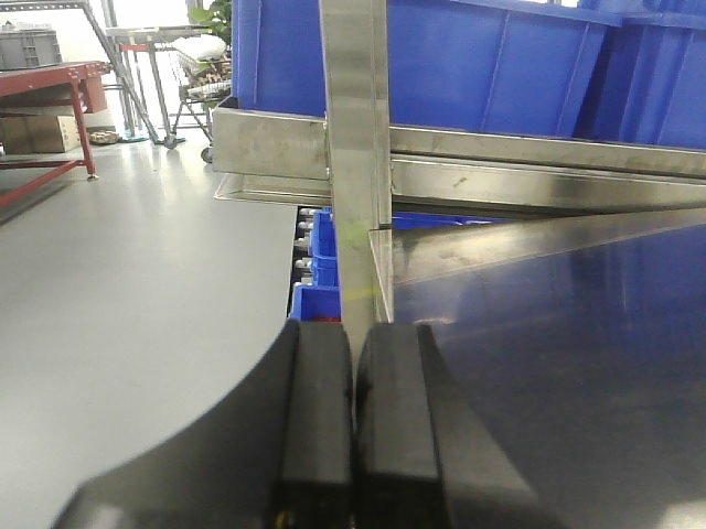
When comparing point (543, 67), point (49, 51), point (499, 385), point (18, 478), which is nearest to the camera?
point (499, 385)

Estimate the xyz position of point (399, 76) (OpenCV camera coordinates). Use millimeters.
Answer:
(70, -197, 656)

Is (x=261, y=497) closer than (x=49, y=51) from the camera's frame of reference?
Yes

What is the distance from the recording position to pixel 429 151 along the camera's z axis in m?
0.605

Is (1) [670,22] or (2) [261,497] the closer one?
(2) [261,497]

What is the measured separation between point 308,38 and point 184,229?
2072 millimetres

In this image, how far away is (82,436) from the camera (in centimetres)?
128.6

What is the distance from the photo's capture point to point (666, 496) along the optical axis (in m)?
0.234

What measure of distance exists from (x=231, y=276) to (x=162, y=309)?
0.309 meters

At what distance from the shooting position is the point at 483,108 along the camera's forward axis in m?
0.677

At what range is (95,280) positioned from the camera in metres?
2.084

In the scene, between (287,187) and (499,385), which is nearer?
(499,385)

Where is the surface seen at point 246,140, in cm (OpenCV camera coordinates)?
(-10.4, -10.9, 59.8)

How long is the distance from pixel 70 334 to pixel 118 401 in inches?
17.41

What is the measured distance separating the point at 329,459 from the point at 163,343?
1.685 metres

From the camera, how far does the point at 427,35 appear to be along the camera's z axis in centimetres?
64.1

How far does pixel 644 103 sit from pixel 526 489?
676 mm

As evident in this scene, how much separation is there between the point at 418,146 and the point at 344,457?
54.9 cm

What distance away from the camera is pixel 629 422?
278 mm

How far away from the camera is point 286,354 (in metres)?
0.102

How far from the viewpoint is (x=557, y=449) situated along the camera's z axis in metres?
0.262

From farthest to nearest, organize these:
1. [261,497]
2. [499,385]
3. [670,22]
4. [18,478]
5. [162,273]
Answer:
[162,273] > [18,478] > [670,22] > [499,385] > [261,497]

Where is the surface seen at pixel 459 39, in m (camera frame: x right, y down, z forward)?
(0.138, -0.236, 0.643)
